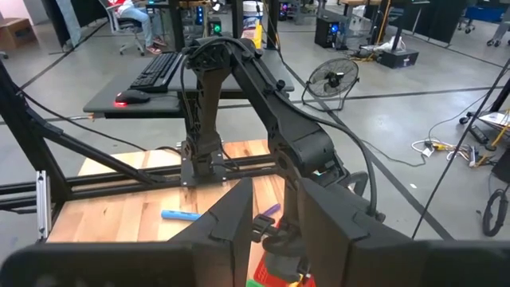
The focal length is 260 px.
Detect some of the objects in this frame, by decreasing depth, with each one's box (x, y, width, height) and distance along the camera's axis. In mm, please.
1. black computer tower: [315, 15, 24, 33]; 4926 mm
2. black computer tower: [195, 6, 9, 20]; 4388 mm
3. office chair: [99, 0, 46, 56]; 4366 mm
4. black fan: [301, 58, 58, 54]; 2765 mm
5. black keyboard: [130, 52, 52, 41]; 1095 mm
6. black computer mouse: [115, 89, 36, 15]; 971 mm
7. blue marker: [161, 210, 40, 11]; 628 mm

